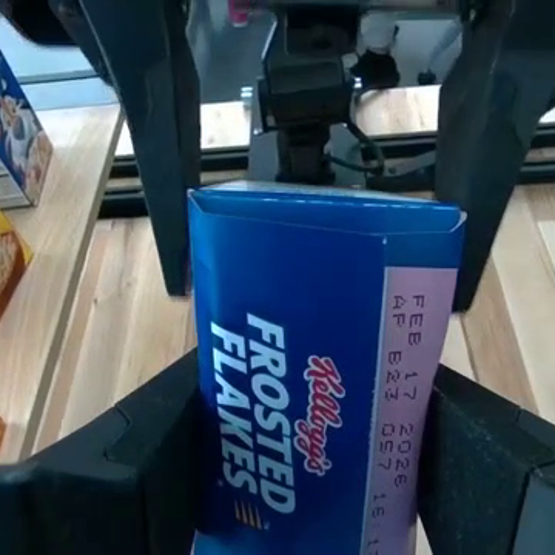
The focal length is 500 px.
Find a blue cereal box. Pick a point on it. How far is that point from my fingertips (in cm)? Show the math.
Where the fingertips would meet: pixel (308, 369), depth ≈ 11.0 cm
Blue cereal box: pixel (326, 264), depth ≈ 7.4 cm
Ahead = object depth - fingertip depth = 7.4 - 11.0 = -3.6 cm
Right of the fingertips ≈ -0.1 cm
Down from the fingertips ≈ -2.2 cm
Distance = sqrt(ahead^2 + right^2 + down^2) = sqrt((-3.6)^2 + (-0.1)^2 + (-2.2)^2) = 4.2 cm
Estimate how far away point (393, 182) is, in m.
0.538
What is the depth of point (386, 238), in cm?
7.3
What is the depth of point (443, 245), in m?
0.075
